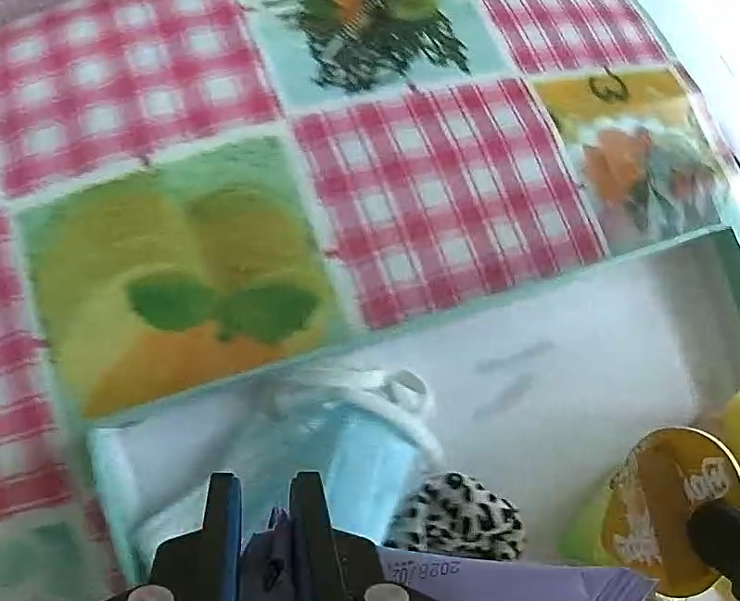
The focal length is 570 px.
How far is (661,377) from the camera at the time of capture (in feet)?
0.79

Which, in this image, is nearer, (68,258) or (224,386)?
(224,386)

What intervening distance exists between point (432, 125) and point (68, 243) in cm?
16.3

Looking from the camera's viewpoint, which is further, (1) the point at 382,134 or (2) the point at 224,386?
(1) the point at 382,134

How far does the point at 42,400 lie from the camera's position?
0.18m

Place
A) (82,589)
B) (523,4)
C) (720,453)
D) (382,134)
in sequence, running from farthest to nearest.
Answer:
(523,4) → (382,134) → (82,589) → (720,453)

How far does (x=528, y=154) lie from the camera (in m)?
0.26

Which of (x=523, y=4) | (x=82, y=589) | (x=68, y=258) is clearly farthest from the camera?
(x=523, y=4)

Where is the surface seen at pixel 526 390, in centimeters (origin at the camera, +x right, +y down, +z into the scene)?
(6.4, 3.5, 22.4)

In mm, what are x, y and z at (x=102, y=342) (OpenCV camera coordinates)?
(-99, 15, 194)

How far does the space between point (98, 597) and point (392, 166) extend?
0.21 metres

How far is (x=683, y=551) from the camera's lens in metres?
0.14

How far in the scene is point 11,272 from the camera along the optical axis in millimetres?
190

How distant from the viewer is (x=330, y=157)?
0.23 metres

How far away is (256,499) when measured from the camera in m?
0.17

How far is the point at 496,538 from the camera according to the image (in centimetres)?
18.3

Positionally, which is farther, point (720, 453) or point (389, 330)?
point (389, 330)

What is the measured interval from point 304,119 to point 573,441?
0.575 feet

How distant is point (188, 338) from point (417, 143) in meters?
0.13

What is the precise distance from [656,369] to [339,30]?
0.698ft

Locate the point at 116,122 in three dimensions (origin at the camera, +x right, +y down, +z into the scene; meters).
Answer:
(-0.102, -0.076, 0.213)

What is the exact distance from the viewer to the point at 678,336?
0.815ft

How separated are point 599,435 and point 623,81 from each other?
19.2 cm
